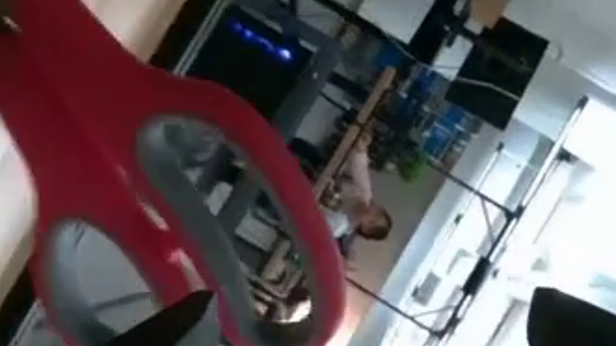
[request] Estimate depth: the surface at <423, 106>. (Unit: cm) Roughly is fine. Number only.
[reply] 369
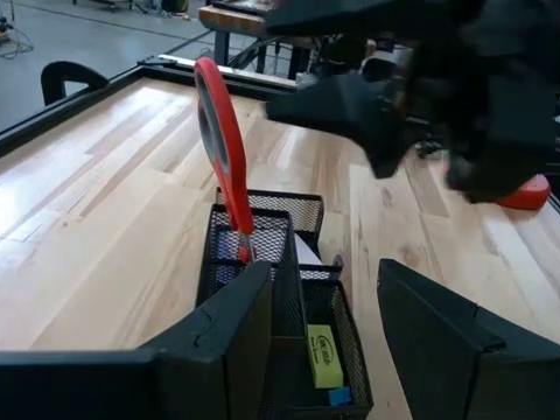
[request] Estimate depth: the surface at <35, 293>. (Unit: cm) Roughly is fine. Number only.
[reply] 30
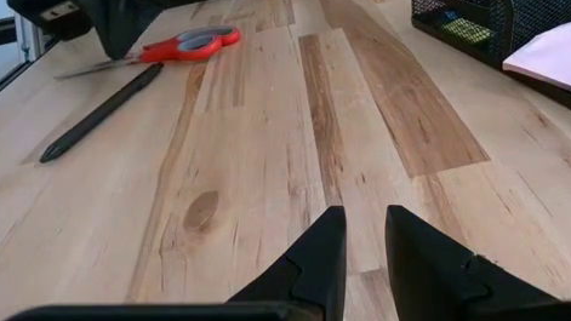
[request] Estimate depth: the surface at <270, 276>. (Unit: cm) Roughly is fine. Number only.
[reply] 7
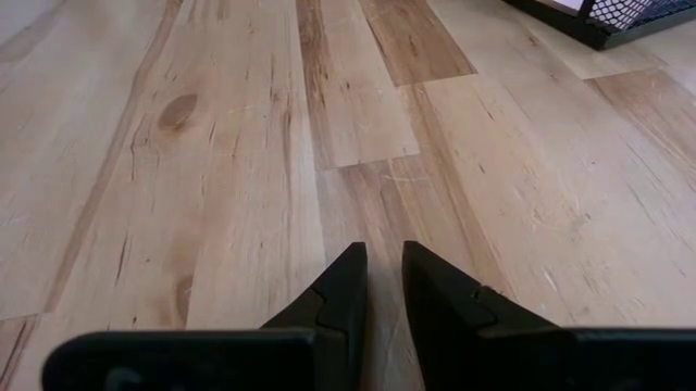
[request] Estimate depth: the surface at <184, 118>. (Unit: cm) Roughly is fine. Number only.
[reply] 17
